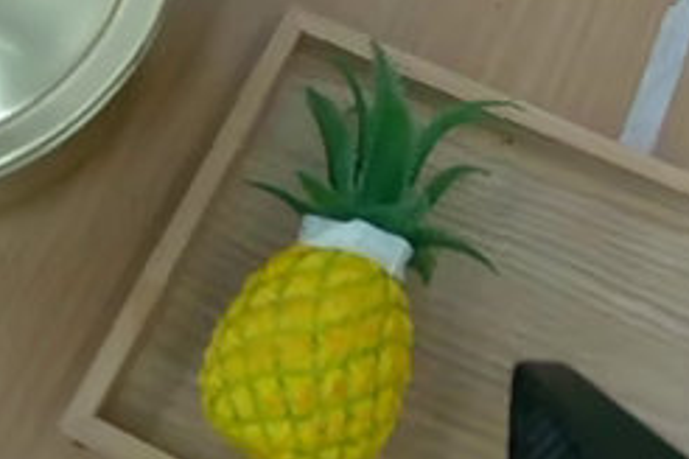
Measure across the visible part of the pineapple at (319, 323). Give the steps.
Physical size ≈ 11.1 cm
Opposite edges: (248, 455), (430, 121)
Size in the image = √((430 - 248)² + (455 - 121)²) = 380 px
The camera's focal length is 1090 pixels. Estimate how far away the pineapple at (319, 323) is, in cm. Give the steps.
Depth = focal length × physical size / size in the image = 1090 × 11.1 / 380 = 31.8 cm
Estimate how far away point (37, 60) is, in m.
0.320
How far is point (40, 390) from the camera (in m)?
0.352
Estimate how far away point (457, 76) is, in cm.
37.2
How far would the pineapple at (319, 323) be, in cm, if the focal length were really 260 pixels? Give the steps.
Depth = focal length × physical size / size in the image = 260 × 11.1 / 380 = 7.6 cm
